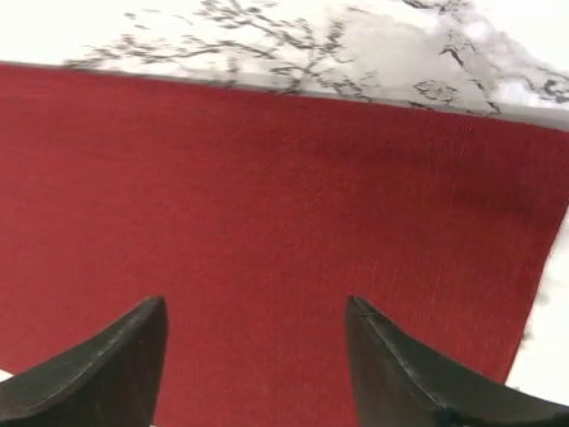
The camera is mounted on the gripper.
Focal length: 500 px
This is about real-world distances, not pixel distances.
Euclidean distance pixel (539,299) to pixel (1,303): 333 mm
less depth (pixel (453,84) vs pixel (66,48)): pixel (453,84)
pixel (273,409) observed depth: 284 mm
sensor-to-pixel (1,303) distance: 339 mm
